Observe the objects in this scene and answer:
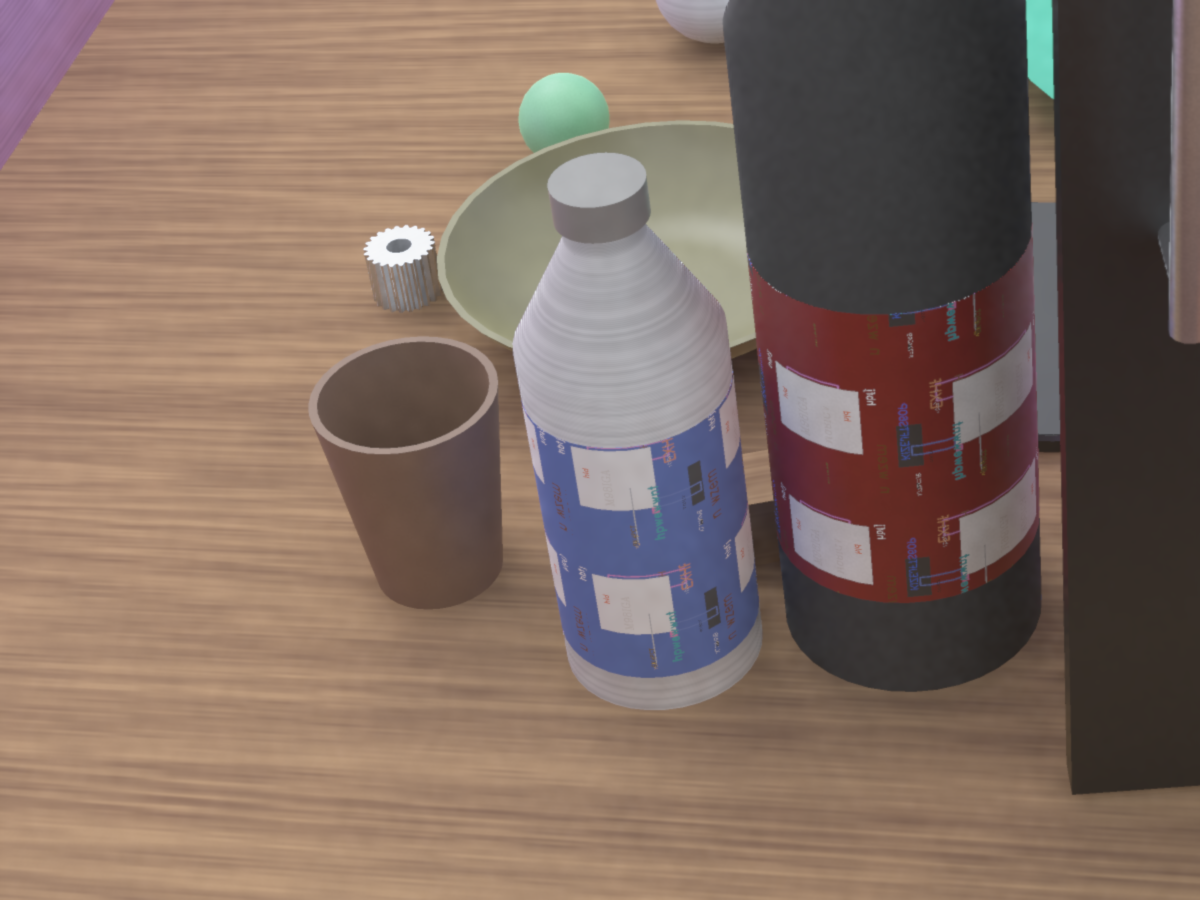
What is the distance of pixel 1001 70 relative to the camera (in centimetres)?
74.5

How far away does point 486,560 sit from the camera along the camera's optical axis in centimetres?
93.2

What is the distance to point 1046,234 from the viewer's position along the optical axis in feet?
3.464

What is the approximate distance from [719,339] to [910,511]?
0.081 meters

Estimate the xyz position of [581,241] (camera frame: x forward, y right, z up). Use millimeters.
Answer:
(789, -6, 63)

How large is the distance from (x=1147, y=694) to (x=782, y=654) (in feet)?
0.469

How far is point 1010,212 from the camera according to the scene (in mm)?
776

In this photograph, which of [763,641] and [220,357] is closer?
[763,641]

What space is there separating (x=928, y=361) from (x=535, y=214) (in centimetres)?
34.0

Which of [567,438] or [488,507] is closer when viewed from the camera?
[567,438]

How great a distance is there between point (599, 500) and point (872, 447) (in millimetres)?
87

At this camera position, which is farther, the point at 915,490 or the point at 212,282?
the point at 212,282

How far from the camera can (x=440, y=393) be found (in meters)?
0.938

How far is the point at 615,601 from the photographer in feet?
2.802

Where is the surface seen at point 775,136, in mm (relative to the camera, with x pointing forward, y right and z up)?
(756, 50, 90)

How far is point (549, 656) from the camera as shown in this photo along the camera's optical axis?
2.983ft

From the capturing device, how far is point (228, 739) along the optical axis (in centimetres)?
89.7
